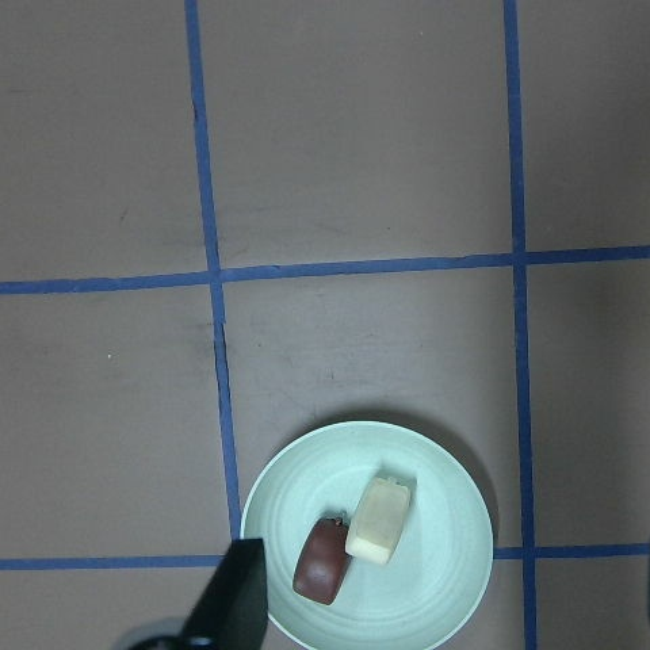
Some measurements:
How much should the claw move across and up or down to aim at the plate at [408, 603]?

0.5 inches left, 8.2 inches down

